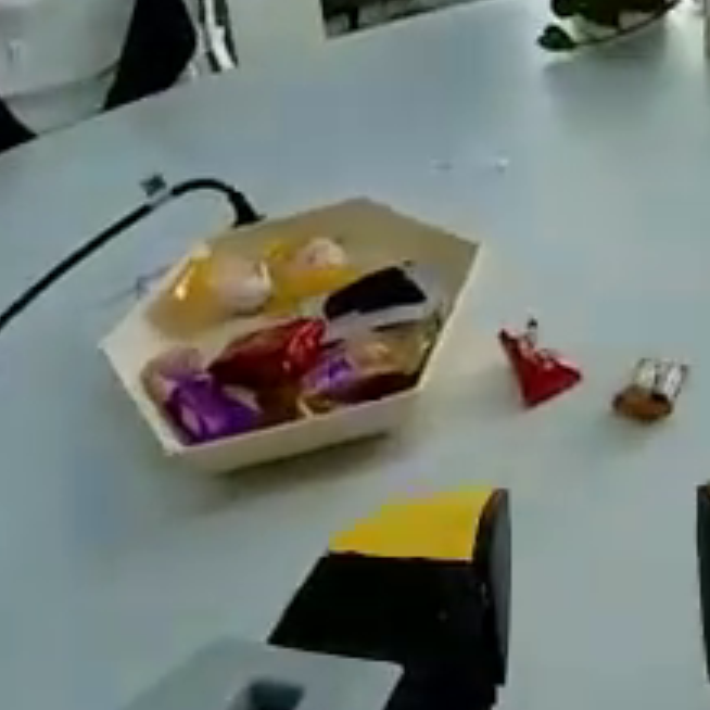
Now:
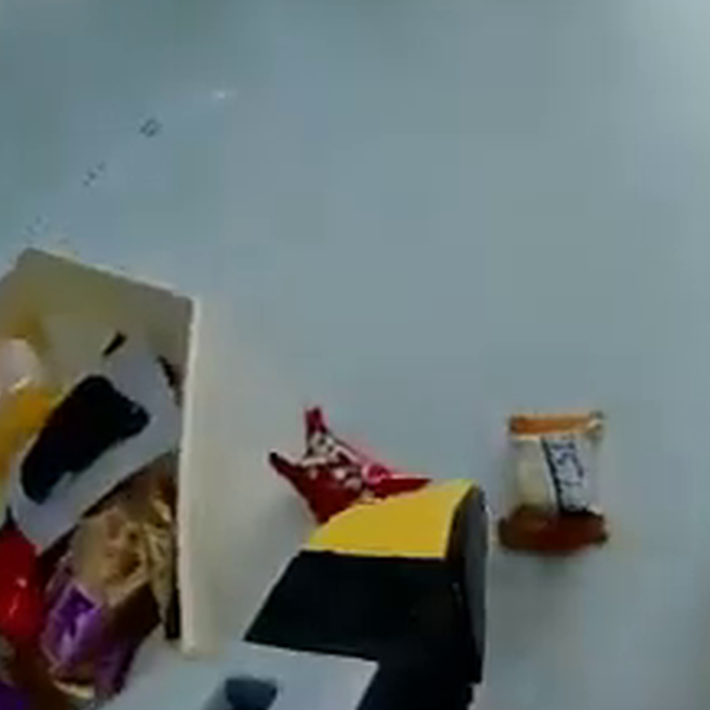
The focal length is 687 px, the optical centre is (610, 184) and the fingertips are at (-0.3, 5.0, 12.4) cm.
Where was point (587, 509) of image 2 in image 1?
[666, 398]
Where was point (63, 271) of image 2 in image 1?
[384, 214]
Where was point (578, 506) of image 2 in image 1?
[662, 394]
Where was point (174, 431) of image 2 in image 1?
[445, 308]
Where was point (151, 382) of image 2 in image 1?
[433, 283]
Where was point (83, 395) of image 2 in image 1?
[380, 276]
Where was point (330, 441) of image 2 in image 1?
[536, 339]
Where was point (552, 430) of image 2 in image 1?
[662, 364]
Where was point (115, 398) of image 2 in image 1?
[406, 283]
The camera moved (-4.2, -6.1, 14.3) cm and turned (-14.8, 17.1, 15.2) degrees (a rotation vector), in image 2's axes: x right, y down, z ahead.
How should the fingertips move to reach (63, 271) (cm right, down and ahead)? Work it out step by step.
Match in image 1: (384, 214)
Lens distortion: too large to triangulate
Depth by eye ≈ 20.1 cm
Right of the camera ≈ -21.1 cm
Down from the camera ≈ 3.4 cm
Offset = (right, down, depth) − fingertips = (-21.1, 3.4, 20.1) − (-0.3, 5.0, 12.4) = (-20.8, -1.6, 7.7) cm
Between the fingers? no
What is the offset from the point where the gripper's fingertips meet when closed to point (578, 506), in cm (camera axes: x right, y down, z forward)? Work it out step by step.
Match in image 1: (662, 394)
Lens distortion: large, but it mostly cancels out here
Corrected for the turn = (662, 394) rotated by (14.8, -17.1, -15.2) degrees = (487, 219)
Shift in y = 219 − 506 = -287 px
Pixels from centre = 219 − 184 = 35 px
Depth = (focal length × move down − pixels from centre × move ahead) ÷ shift = (687 × (-6.1) − 35 × 14.3) ÷ (-287) = (-4190.7 − 500.5) ÷ (-287) = -4691.2 ÷ (-287) = 16.3 cm
Right of the camera ≈ -0.8 cm
Down from the camera ≈ 8.3 cm
Offset = (right, down, depth) − fingertips = (-0.8, 8.3, 16.3) − (-0.3, 5.0, 12.4) = (-0.5, 3.3, 3.9) cm
Between the fingers? no
